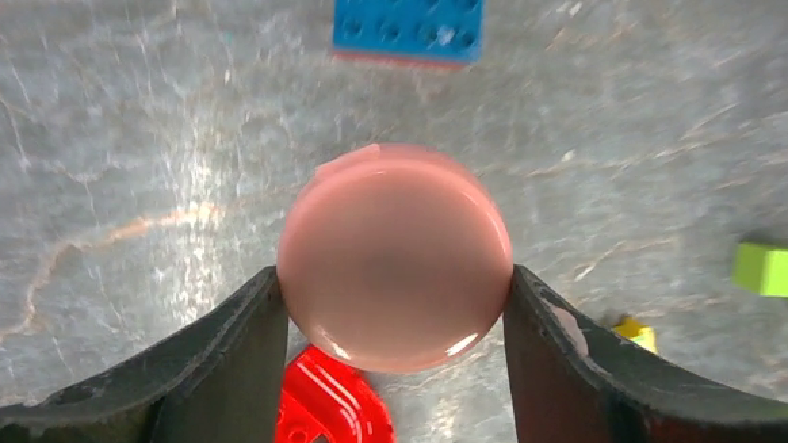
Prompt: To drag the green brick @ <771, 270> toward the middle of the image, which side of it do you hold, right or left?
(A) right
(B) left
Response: (B)

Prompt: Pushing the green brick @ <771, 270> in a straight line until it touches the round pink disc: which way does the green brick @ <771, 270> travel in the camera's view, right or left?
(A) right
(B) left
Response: (B)

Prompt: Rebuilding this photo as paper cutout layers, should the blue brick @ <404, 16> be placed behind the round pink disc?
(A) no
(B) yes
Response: (B)

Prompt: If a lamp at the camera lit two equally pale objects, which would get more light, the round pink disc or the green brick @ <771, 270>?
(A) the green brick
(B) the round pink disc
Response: (B)

